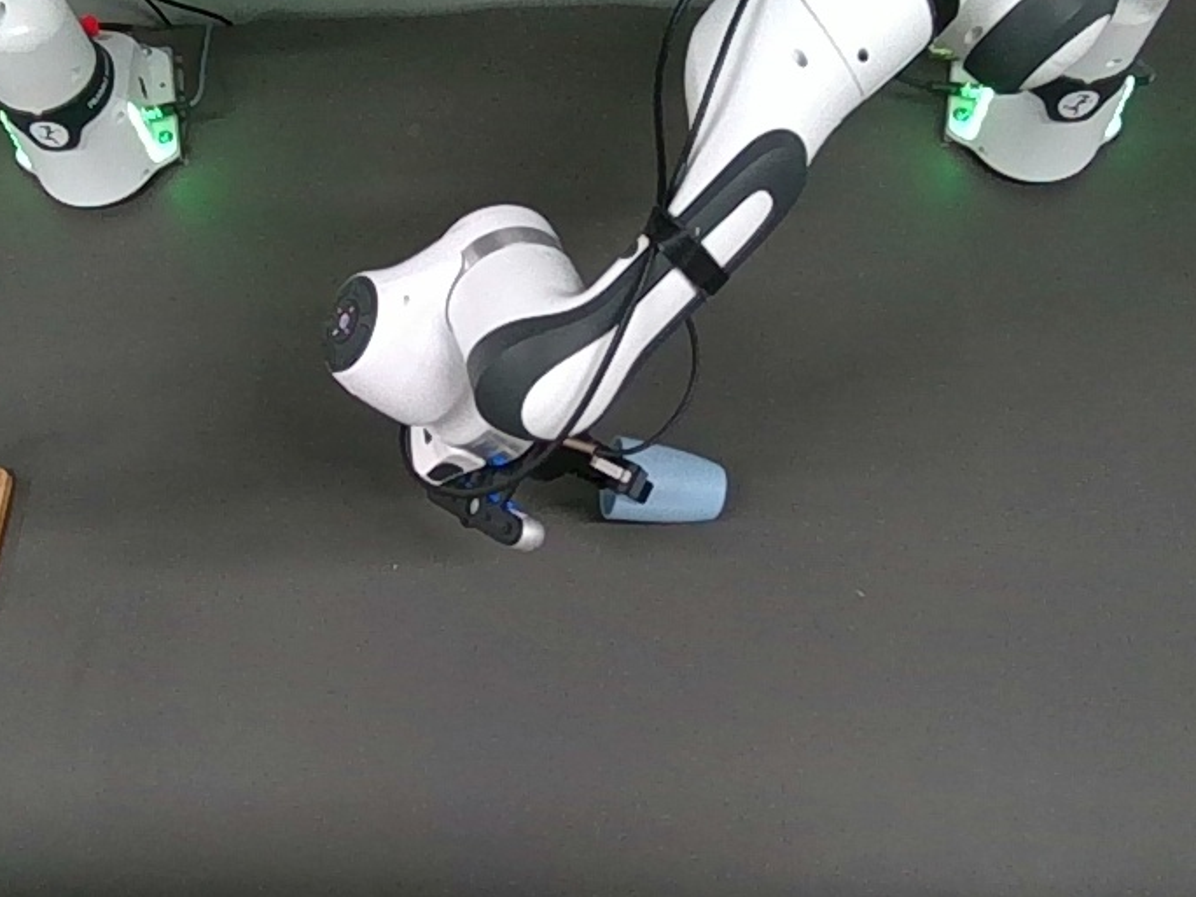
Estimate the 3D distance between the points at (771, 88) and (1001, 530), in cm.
58.0
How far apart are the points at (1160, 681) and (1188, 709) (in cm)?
3.3
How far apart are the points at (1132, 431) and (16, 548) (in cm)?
110.7
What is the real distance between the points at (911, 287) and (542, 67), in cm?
48.4
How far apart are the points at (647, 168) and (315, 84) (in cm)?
40.2
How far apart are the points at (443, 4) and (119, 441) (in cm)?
64.1
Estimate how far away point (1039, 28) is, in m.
0.715
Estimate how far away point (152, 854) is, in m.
1.018
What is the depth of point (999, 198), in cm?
122.1
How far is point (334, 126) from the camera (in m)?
1.291
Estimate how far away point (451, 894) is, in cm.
99.9
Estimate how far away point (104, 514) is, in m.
1.135
